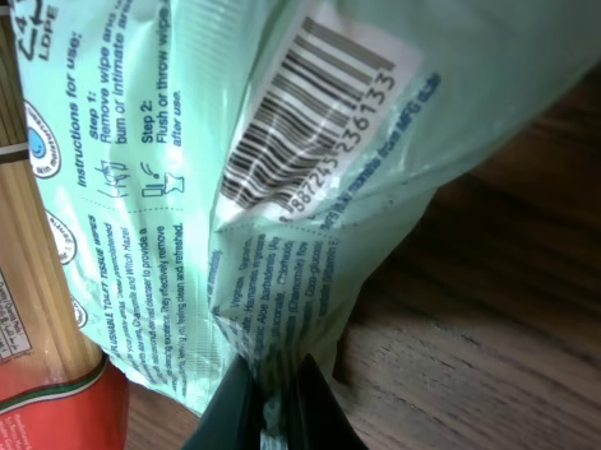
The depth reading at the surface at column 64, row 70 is 7 cm.
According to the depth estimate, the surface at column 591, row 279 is 7 cm from the camera.
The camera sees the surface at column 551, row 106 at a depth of 6 cm.
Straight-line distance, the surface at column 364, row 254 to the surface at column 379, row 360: 4 cm.
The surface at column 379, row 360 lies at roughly 10 cm from the camera.
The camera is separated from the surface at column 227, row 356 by 9 cm.
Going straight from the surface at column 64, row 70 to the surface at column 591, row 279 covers 10 cm.
